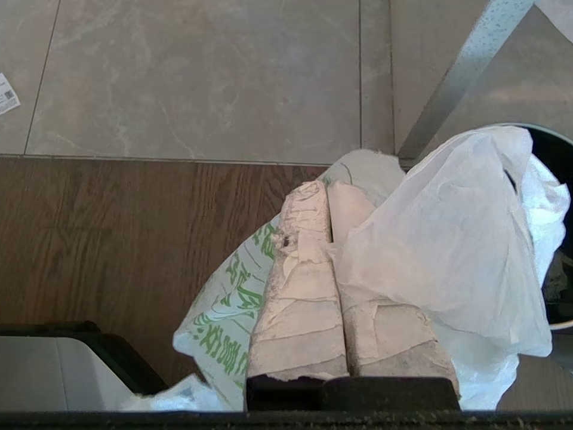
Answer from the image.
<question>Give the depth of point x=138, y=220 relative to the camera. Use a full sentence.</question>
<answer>Looking through the camera, point x=138, y=220 is about 66.8cm away.</answer>
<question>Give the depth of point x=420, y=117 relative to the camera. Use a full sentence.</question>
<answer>Looking through the camera, point x=420, y=117 is about 54.7cm away.</answer>
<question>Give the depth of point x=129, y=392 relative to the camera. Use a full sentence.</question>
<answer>Looking through the camera, point x=129, y=392 is about 39.0cm away.</answer>
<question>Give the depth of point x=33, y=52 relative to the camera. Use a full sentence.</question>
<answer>Looking through the camera, point x=33, y=52 is about 75.9cm away.</answer>
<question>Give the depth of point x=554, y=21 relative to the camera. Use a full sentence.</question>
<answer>Looking through the camera, point x=554, y=21 is about 77.2cm away.</answer>
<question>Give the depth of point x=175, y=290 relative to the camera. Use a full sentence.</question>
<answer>Looking through the camera, point x=175, y=290 is about 63.9cm away.</answer>
